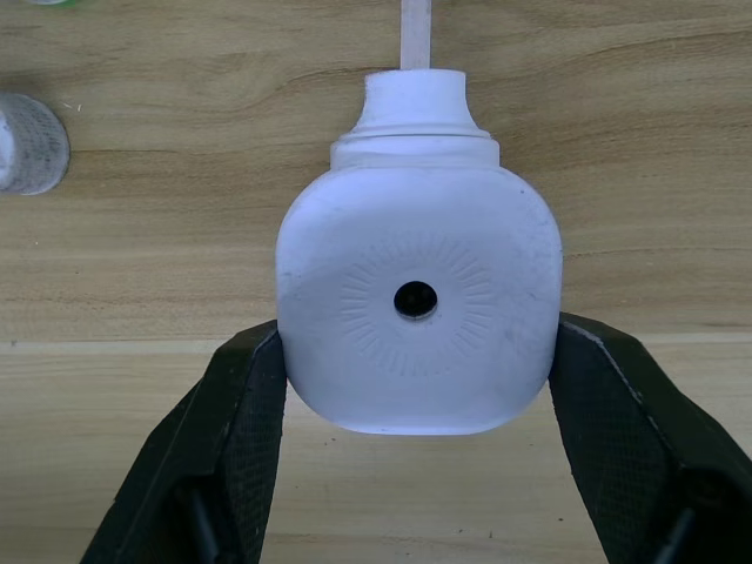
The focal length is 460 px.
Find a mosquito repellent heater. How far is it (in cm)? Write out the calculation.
Position in the image: (420, 308)
Edge pixels: (286, 217), (552, 217)
Apparent size = 552 − 286 = 266 px
Real size ≈ 5.0 cm
Distance from the camera = focal length × real size / apparent size = 460 × 5.0 / 266 = 8.6 cm
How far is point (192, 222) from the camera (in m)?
0.13
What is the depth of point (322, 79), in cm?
11.6
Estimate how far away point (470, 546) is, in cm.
14.8
